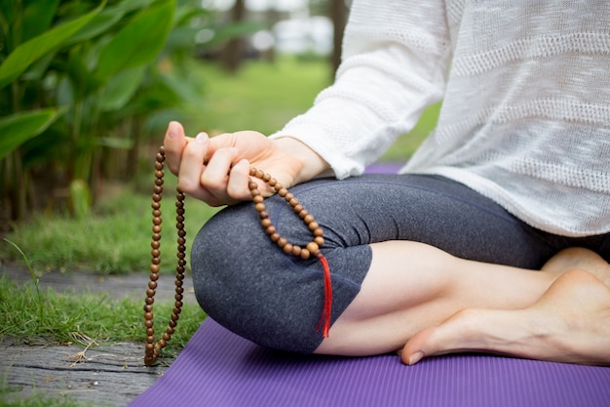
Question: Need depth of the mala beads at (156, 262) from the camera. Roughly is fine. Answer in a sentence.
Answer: The camera sees the mala beads at (156, 262) at a depth of 1089 mm.

